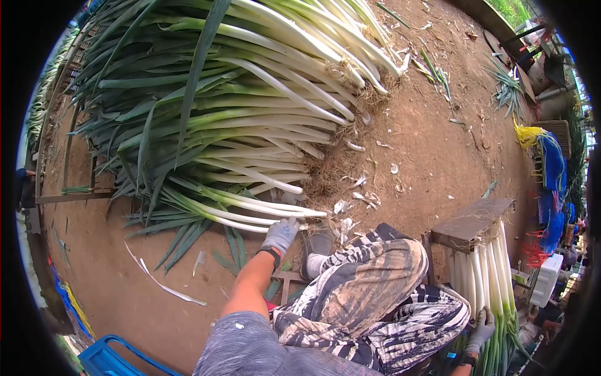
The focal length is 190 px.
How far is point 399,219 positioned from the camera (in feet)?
2.18

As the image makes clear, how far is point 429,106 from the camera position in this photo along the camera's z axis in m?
0.66

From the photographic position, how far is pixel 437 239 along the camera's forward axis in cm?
45.1

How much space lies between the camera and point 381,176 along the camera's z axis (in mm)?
659

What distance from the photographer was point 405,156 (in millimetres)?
658

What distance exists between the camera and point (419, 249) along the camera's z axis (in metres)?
0.31

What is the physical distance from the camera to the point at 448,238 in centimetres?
40.1

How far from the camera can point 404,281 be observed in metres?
0.29

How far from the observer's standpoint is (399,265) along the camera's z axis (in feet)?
0.99
